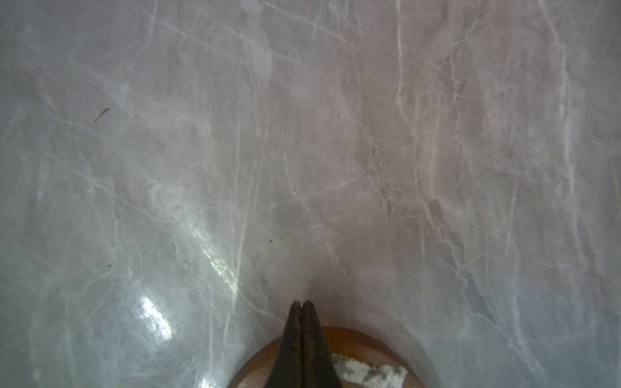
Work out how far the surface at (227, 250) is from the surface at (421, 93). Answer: 12.5 cm
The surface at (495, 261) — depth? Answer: 11.0 cm
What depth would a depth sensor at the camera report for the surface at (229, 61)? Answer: 11.2 cm
